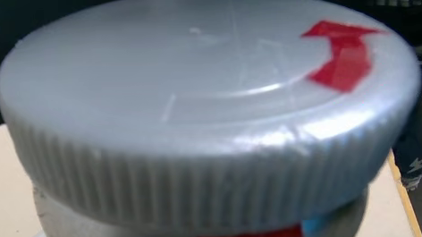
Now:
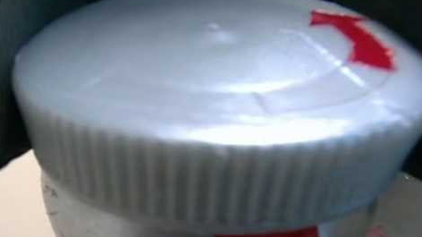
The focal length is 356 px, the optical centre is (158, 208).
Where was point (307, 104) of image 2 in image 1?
moved
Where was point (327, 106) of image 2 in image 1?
moved
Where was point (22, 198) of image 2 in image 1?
hidden
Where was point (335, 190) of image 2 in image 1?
on the gripper
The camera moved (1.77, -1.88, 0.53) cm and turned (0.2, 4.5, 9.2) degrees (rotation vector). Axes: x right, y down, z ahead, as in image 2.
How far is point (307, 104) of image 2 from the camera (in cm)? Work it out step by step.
Same point in image 1: it moved, so can't triangulate
Depth by eye: about 4.5 cm
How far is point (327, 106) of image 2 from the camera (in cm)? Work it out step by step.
Same point in image 1: it moved, so can't triangulate
Depth by eye: about 4.5 cm
